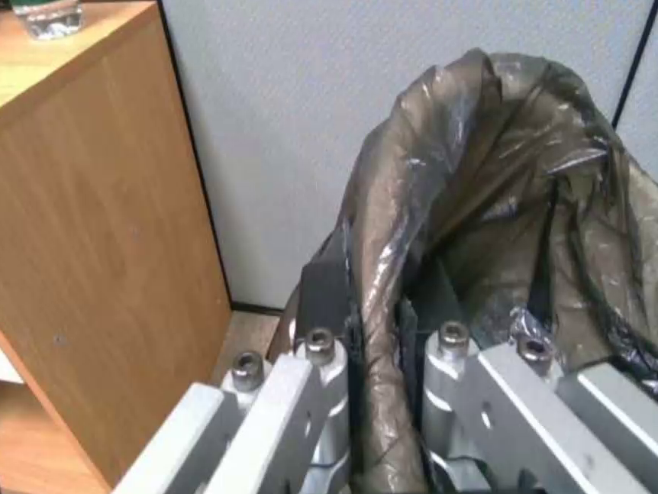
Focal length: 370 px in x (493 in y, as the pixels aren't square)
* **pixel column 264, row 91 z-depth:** 478 mm
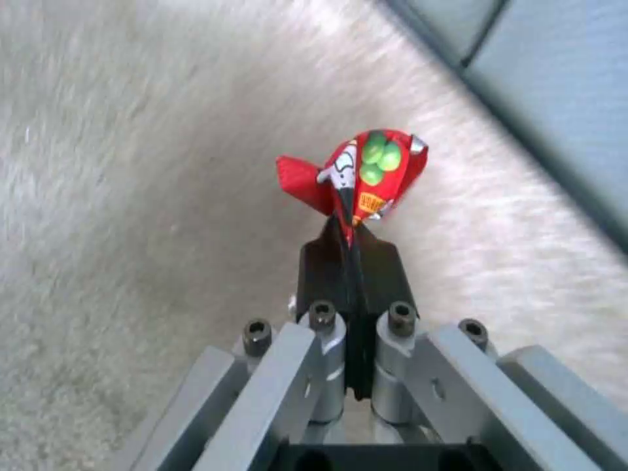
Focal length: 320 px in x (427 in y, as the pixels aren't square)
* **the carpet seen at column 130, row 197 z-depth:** 212 mm
